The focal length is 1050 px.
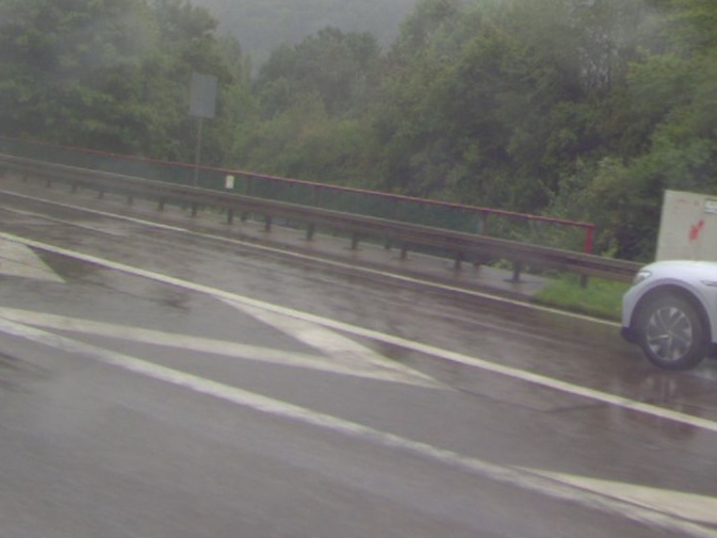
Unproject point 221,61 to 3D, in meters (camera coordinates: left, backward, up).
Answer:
(6.25, -50.12, 9.30)

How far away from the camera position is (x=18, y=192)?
2830 cm

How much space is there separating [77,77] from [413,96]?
96.7ft

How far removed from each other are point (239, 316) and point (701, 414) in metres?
4.66

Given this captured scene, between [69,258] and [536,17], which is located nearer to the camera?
[69,258]

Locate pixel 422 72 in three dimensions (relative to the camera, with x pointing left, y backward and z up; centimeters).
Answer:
(-405, -6529, 1175)

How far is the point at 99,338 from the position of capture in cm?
883

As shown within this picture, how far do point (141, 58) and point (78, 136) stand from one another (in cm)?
382

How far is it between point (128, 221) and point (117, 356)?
1553cm

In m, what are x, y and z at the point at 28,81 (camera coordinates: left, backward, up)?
(10.99, -37.74, 6.19)

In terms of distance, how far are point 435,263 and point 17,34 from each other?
25.6 meters

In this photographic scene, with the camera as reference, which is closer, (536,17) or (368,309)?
(368,309)

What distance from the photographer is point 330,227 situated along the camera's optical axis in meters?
20.0

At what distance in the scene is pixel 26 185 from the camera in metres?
29.9

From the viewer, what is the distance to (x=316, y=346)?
9442 mm

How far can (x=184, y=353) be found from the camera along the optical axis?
8.43 meters

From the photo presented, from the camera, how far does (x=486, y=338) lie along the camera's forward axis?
11.1 m

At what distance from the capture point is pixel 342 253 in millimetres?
19794

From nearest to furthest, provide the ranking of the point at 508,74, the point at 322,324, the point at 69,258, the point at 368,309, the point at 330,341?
1. the point at 330,341
2. the point at 322,324
3. the point at 368,309
4. the point at 69,258
5. the point at 508,74

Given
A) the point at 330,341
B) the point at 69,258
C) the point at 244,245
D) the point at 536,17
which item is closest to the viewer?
the point at 330,341

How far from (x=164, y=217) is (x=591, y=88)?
133 feet

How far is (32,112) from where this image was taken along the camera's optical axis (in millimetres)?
37618

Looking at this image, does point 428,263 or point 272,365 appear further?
point 428,263
